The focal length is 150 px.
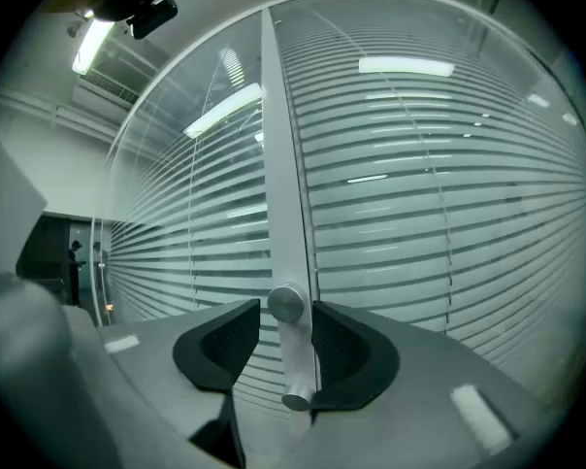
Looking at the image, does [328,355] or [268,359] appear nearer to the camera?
[328,355]

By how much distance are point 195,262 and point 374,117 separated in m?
0.327

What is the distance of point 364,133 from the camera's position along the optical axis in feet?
0.475

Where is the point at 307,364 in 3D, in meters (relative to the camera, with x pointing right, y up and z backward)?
(0.015, -0.129, -0.117)

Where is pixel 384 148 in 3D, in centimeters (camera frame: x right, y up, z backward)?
(10.5, 9.8, -13.7)

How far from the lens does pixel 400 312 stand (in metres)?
0.124

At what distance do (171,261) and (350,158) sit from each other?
1.101 feet

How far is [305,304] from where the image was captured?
0.346 feet

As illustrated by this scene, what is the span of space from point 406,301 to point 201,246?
276mm

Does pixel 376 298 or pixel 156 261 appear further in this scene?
pixel 156 261

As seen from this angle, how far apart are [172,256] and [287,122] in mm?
289

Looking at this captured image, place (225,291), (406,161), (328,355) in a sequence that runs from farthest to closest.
(225,291) > (406,161) > (328,355)

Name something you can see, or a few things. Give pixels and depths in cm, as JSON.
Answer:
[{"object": "metal knob", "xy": [286, 304], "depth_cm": 10.5}]

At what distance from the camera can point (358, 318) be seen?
0.217 feet

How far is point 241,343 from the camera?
6.9cm

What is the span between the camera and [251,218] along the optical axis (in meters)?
0.177

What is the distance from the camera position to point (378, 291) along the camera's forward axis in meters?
0.134

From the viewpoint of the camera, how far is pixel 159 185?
0.860 feet
